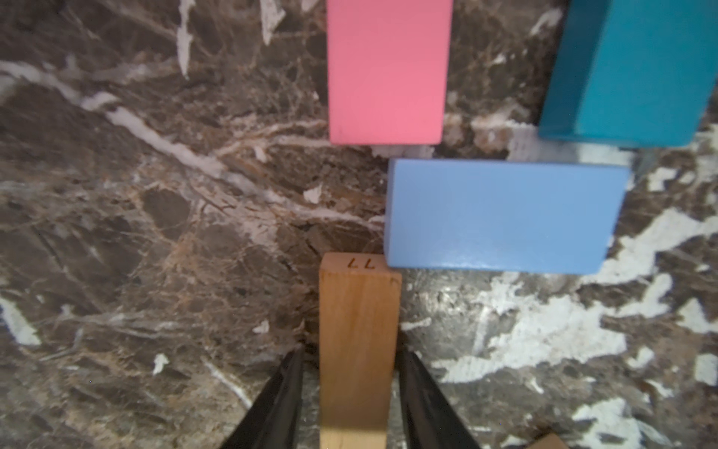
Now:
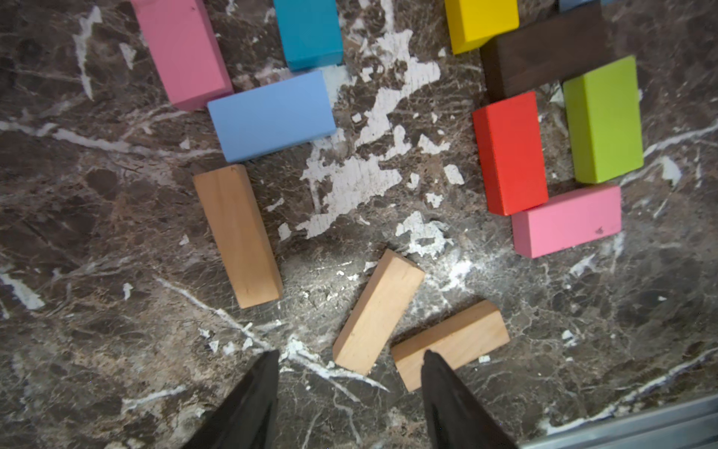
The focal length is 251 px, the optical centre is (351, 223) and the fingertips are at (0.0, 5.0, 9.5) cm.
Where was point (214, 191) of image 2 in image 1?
[348, 299]
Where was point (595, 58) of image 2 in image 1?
out of view
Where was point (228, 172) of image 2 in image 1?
[384, 284]
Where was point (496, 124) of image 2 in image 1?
out of view
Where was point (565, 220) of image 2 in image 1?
out of view
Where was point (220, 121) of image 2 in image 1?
[406, 198]
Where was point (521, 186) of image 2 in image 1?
out of view
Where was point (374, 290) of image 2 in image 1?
out of view
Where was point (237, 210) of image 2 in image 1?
[373, 340]
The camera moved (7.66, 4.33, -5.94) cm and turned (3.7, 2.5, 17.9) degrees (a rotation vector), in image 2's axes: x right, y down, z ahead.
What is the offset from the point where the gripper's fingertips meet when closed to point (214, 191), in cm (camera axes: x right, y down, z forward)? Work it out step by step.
Same point in image 1: (348, 299)
Lens distortion: small
Corrected for the turn = (348, 299) rotated by (-3.7, -2.5, -17.9) degrees = (364, 316)
Disparity in x = 364 - 214 = 150 px
Pixels from centre = 364 - 351 = 13 px
Depth = (focal length * move right - pixels from centre * move ahead) / disparity = (251 * 7.66 - 13 * (-5.94)) / 150 = (1922.66 - (-77.22)) / 150 = 1999.88 / 150 = 13.3 cm
Right of the camera = (x - centre x) * depth / focal length = (214 - 351) * 13.3 / 251 = -7.3 cm
Down from the camera = (y - centre y) * depth / focal length = (191 - 223) * 13.3 / 251 = -1.7 cm
Offset = (right, down, depth) - fingertips = (-7.3, -1.7, 13.3) - (0.0, 5.0, 9.5) = (-7.3, -6.7, 3.8) cm
Between the fingers? no
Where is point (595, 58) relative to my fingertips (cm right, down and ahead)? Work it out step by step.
Same point in image 1: out of view, so can't triangulate
Depth by eye: about 13.7 cm
Right of the camera: about 13.4 cm
Down from the camera: about -8.5 cm
Offset = (right, down, depth) - fingertips = (13.4, -8.5, 13.7) - (0.0, 5.0, 9.5) = (13.4, -13.5, 4.2) cm
Between the fingers? no
